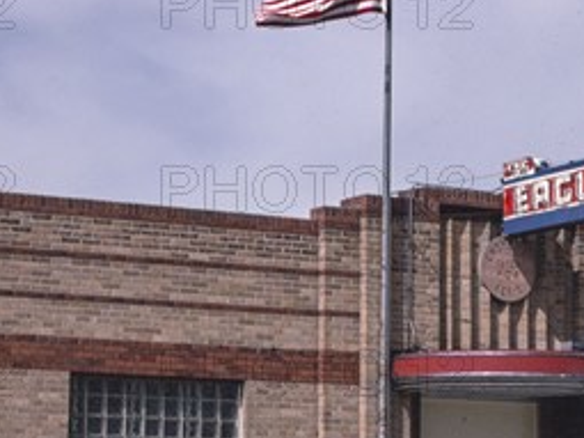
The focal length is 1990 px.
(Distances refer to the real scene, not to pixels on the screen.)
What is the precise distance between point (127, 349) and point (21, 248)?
5.68 feet

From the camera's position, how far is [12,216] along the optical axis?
23086 mm

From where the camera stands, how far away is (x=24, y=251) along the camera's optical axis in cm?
2309

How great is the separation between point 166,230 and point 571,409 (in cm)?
644

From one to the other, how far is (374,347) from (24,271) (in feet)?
14.9

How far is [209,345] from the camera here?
24000 millimetres

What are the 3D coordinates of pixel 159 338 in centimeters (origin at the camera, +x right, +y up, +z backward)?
(-158, -142, -2373)

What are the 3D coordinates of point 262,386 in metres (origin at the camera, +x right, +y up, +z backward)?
(-0.36, -2.04, -24.29)

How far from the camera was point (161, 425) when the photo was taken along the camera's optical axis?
23835mm

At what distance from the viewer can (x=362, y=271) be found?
24.9 m

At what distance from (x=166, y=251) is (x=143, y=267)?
0.36 meters

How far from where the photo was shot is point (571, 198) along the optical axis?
79.2ft

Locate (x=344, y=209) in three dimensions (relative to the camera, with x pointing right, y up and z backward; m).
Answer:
(0.66, 0.12, -25.05)

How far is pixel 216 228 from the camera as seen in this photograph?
24.2 metres

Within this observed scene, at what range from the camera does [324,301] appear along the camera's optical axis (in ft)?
80.9

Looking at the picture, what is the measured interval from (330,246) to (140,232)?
2.51m

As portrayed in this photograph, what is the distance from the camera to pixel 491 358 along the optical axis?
23916 mm

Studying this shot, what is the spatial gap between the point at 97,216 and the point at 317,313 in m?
3.09
